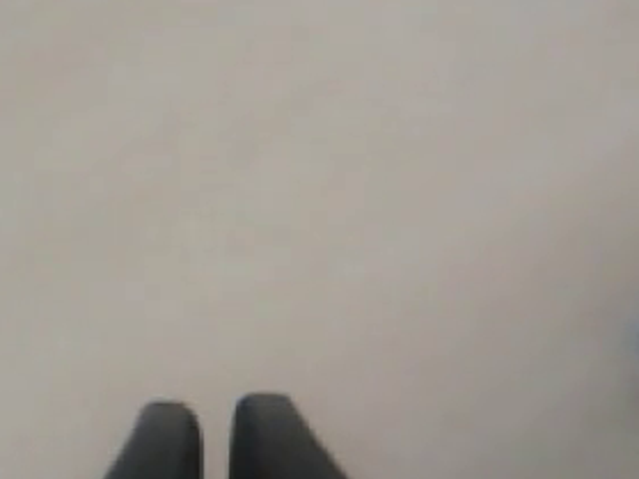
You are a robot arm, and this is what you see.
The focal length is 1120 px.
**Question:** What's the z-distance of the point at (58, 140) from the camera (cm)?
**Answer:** 45.9

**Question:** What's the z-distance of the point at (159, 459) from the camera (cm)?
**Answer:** 9.9

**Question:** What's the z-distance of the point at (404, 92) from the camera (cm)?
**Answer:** 45.3

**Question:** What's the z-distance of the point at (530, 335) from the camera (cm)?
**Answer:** 37.5

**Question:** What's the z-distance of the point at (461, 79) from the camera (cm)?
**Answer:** 45.4

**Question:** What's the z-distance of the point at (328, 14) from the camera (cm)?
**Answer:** 49.0

